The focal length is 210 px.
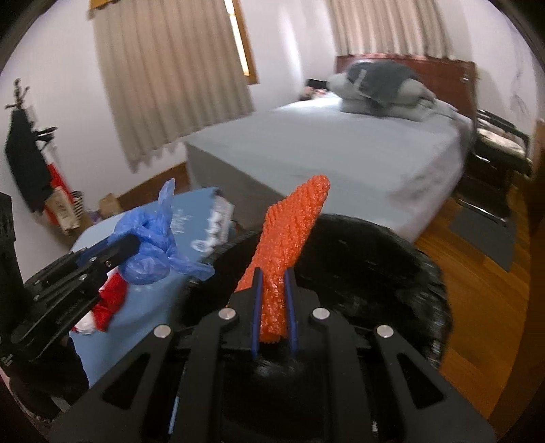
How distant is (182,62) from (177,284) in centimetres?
229.2

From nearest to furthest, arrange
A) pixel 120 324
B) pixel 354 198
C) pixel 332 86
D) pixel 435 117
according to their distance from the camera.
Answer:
pixel 120 324 → pixel 354 198 → pixel 435 117 → pixel 332 86

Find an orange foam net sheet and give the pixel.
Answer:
[289,245]

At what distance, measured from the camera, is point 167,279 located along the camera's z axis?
0.308m

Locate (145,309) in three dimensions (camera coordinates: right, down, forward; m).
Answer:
(-0.200, 0.134, 0.261)

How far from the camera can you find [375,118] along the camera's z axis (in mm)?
1064

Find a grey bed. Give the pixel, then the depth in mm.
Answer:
(340, 146), 727 mm

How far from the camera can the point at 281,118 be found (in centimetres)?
136.2

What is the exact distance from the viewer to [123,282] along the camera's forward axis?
289 mm

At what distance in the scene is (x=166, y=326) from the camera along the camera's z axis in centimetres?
6.6

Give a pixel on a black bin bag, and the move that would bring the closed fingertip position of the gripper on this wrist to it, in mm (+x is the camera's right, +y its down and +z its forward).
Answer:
(374, 266), offset (151, 27, 155)

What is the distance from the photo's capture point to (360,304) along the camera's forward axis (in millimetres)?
316

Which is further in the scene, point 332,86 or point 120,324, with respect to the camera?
point 332,86

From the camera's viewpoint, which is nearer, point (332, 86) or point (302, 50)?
point (332, 86)

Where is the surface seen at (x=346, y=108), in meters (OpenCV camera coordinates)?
(0.561, -0.886, 1.359)

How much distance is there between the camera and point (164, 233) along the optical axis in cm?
17.6

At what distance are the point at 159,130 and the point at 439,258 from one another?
2481mm

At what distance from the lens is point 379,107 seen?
107.0cm

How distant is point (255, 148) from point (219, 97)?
1.573m

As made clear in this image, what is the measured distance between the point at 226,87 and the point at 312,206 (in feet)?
7.790
